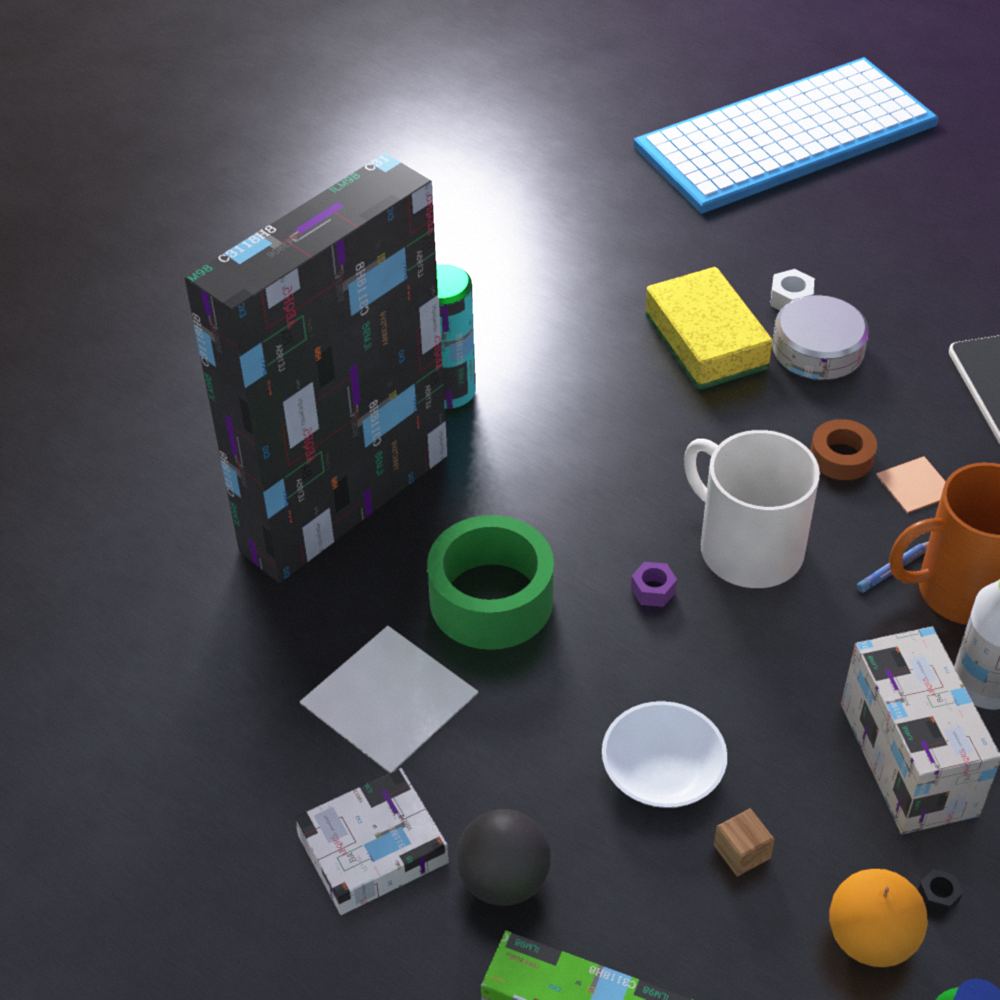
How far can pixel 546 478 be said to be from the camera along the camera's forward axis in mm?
1474

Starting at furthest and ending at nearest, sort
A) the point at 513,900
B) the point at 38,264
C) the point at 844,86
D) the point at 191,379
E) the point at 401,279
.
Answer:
the point at 844,86 → the point at 38,264 → the point at 191,379 → the point at 401,279 → the point at 513,900

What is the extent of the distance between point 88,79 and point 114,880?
1.019 m

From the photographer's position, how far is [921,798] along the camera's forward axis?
3.934ft

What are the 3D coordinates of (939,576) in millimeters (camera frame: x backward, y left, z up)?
(-1344, -350, -61)

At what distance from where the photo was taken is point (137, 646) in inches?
53.45

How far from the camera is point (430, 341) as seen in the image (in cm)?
137.9

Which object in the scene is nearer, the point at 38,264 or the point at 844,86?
the point at 38,264

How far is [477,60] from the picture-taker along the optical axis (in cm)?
190.3

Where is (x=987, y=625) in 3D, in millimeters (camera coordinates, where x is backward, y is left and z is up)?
(-1246, -360, -93)

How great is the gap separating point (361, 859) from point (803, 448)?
482mm

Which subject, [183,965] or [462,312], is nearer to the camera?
[183,965]

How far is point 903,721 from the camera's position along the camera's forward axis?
3.948 ft

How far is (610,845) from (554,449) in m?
0.400

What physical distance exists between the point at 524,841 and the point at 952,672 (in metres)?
0.339

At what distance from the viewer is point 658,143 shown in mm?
1767

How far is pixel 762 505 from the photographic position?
1436 mm
